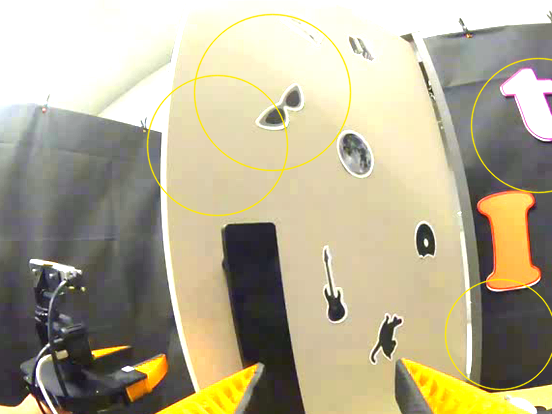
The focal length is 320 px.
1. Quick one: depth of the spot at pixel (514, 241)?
The depth is 60.6 cm.
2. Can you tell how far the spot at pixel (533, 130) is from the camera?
That's 59.5 cm.
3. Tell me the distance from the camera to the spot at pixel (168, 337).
It's about 91.2 cm away.
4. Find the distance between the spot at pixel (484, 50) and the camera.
Its depth is about 67.7 cm.
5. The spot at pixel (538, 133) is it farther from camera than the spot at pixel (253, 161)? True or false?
true
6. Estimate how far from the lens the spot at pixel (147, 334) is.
The camera is 92.0 cm from the spot at pixel (147, 334).
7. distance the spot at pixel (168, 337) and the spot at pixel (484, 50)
roughly 145.6 cm
